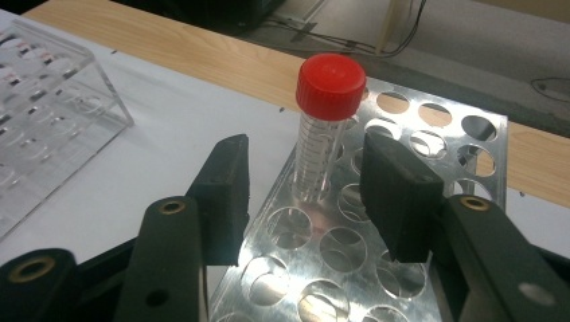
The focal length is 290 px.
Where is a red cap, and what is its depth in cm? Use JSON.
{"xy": [331, 83], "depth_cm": 8.7}
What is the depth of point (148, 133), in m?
0.248
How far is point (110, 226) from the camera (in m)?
0.201
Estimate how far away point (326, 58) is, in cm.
9.4
